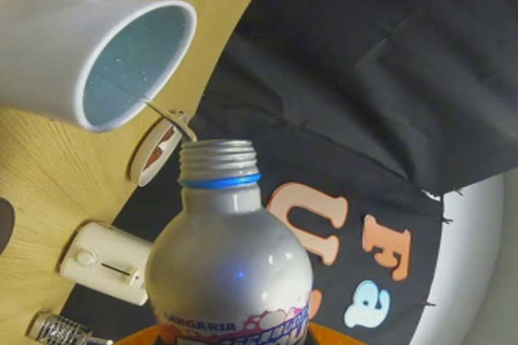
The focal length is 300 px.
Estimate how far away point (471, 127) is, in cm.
71.6
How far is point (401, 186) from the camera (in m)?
1.14
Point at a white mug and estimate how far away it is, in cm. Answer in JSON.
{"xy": [66, 52], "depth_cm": 6.6}
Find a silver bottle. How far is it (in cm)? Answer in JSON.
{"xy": [230, 278], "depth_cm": 9.2}
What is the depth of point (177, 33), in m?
0.11
